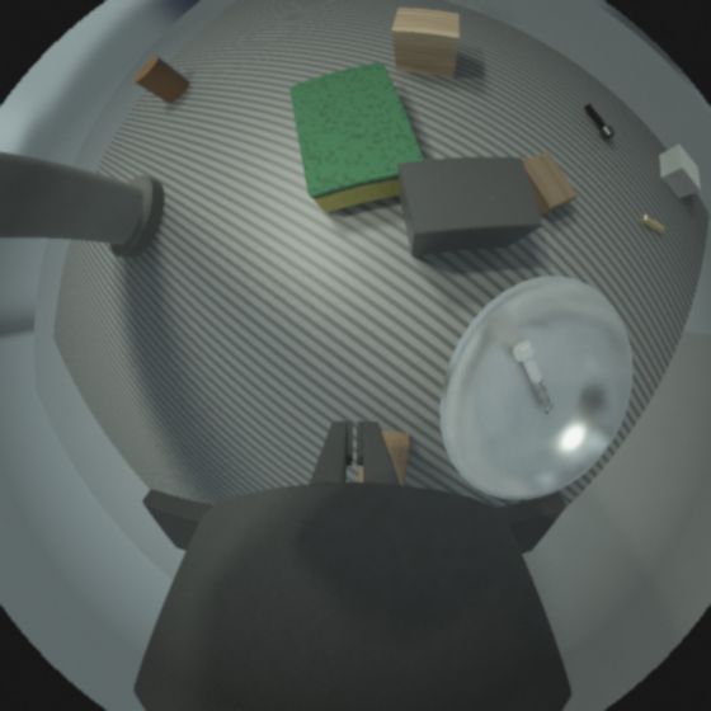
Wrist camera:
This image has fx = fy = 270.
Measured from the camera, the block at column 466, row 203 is 10.3cm away.
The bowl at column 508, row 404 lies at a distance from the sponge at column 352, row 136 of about 20.0cm.
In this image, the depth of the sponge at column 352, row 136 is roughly 12.5cm.
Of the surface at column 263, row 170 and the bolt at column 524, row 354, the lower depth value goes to the bolt at column 524, row 354.
